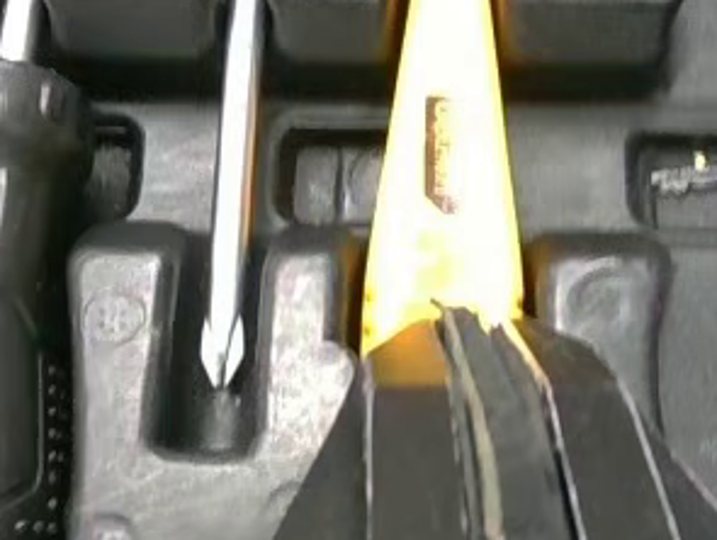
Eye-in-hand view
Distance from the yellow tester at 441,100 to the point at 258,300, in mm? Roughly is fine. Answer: The vector from the point at 258,300 to the yellow tester at 441,100 has a length of 30 millimeters.
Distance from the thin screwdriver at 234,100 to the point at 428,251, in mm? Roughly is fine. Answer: The vector from the point at 428,251 to the thin screwdriver at 234,100 has a length of 32 millimeters.
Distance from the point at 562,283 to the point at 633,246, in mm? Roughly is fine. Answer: The vector from the point at 633,246 to the point at 562,283 has a length of 9 millimeters.
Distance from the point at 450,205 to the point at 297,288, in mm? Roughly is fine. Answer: The vector from the point at 297,288 to the point at 450,205 has a length of 19 millimeters.
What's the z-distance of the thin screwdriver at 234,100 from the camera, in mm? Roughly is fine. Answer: The image puts the thin screwdriver at 234,100 at a depth of 116 millimeters.
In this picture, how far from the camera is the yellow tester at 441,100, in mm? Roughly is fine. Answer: The yellow tester at 441,100 is at a depth of 109 millimeters.
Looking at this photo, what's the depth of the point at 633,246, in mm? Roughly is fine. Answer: The range from the camera to the point at 633,246 is 103 millimeters.
